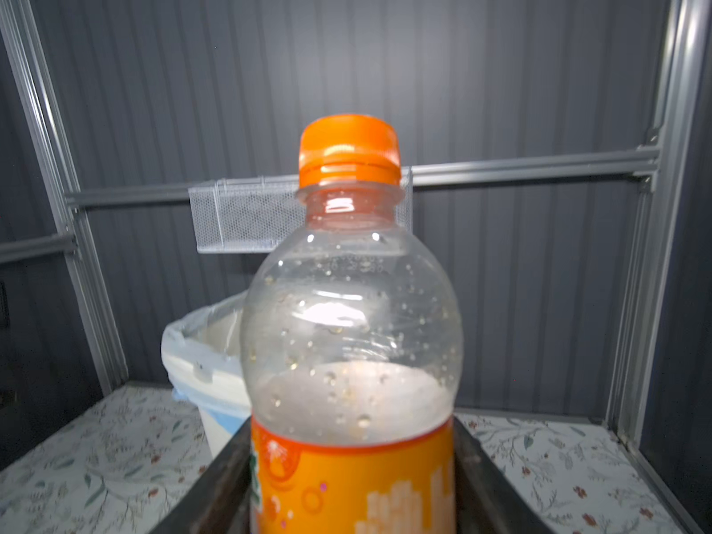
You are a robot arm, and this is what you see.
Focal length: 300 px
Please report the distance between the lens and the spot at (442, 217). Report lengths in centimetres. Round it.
57 cm
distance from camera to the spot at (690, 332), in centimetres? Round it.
44 cm
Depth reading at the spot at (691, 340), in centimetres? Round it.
44 cm
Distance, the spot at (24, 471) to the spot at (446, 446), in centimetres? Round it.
86 cm
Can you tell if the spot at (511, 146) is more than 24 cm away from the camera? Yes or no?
yes
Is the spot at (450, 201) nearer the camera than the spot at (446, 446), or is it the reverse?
the spot at (446, 446)
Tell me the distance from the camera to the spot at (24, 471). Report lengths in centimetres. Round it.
56 cm
